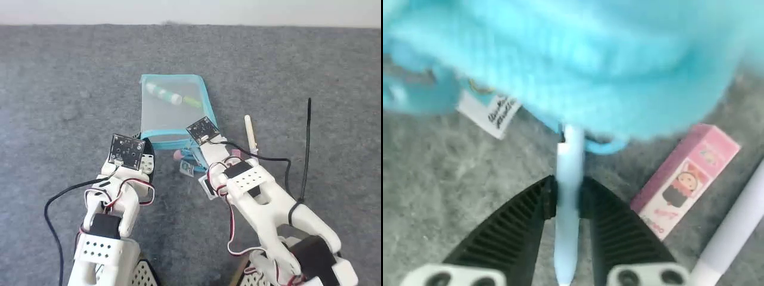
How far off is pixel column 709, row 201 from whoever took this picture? 12.8 centimetres
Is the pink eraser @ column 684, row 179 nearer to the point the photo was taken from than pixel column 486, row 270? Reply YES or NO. NO
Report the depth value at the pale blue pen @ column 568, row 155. 12.1 centimetres
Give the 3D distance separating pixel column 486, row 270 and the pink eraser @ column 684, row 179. 8.3 centimetres
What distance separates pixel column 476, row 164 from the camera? 12.6 centimetres
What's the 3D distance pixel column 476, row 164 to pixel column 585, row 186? 5.2 centimetres
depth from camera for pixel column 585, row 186 12.0 centimetres
